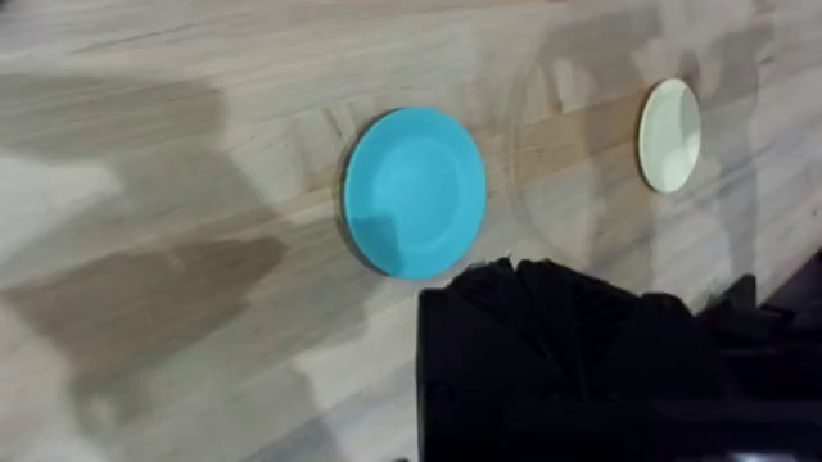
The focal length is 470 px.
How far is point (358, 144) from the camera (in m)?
0.285
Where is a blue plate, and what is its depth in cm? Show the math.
Position in the image: (415, 175)
Edge pixels: (414, 108), (414, 277)
Size in the image = 277 − 108 = 169 px
Real size ≈ 11.3 cm
Depth = focal length × real size ÷ size in the image = 470 × 11.3 ÷ 169 = 31.4 cm
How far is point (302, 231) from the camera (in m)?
0.279
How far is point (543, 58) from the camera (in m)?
0.376
